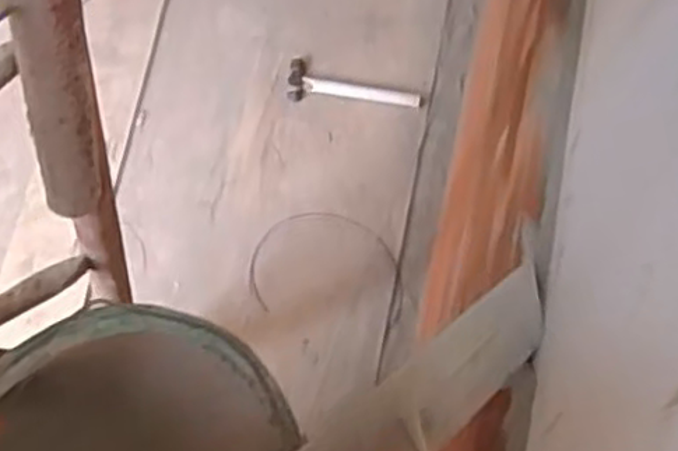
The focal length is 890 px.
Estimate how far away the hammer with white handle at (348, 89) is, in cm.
166.8
